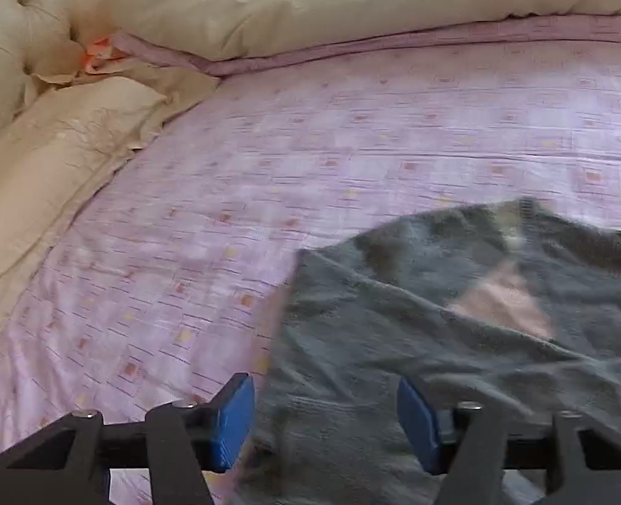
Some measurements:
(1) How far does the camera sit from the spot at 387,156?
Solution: approximately 421 millimeters
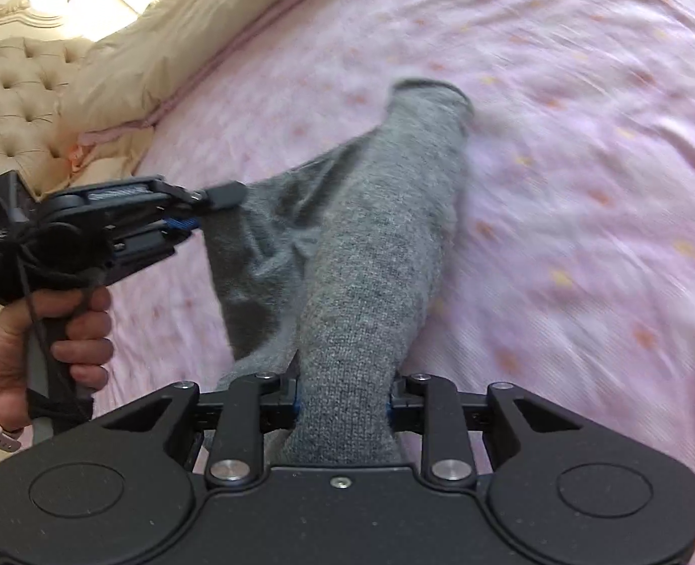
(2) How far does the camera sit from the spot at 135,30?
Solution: approximately 818 millimeters
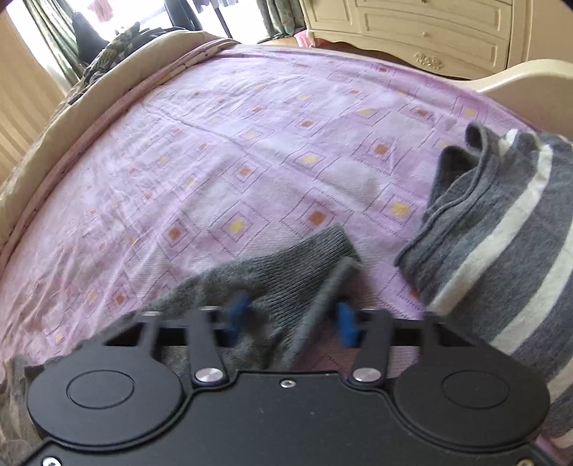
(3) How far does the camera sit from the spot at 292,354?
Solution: approximately 134 millimeters
